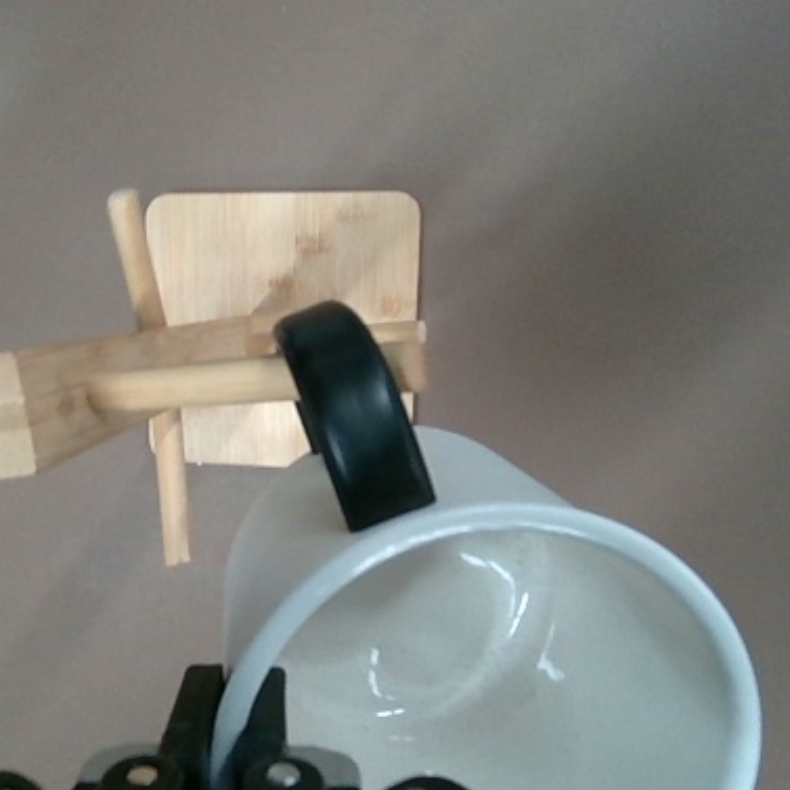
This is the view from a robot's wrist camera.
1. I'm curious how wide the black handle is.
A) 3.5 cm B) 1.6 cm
B) 1.6 cm
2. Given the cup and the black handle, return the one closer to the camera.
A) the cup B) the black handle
B) the black handle
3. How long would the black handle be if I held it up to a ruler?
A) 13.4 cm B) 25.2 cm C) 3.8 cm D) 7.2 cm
C) 3.8 cm
